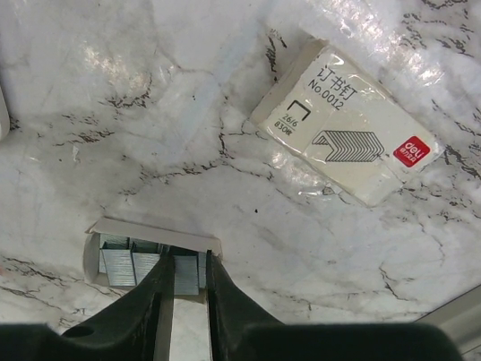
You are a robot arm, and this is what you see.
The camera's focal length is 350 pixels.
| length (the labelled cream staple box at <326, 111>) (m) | 0.054 |
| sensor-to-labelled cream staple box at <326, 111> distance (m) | 0.107 |
